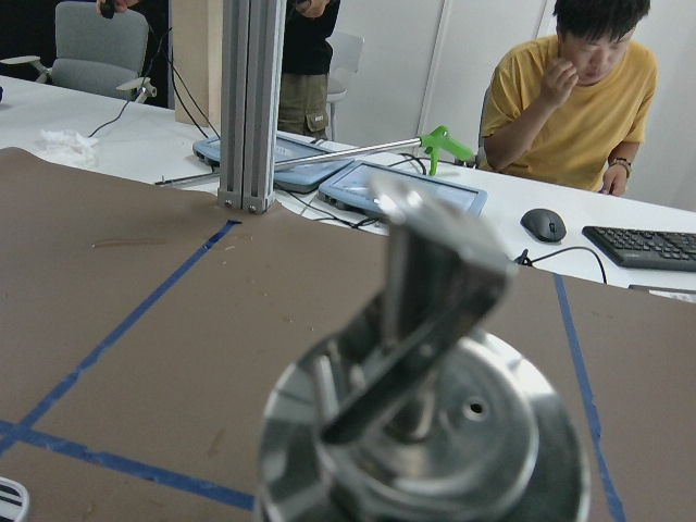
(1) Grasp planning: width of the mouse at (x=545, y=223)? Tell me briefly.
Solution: Looks like 8.8 cm.
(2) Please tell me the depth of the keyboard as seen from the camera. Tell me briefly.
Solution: 93.0 cm, roughly.
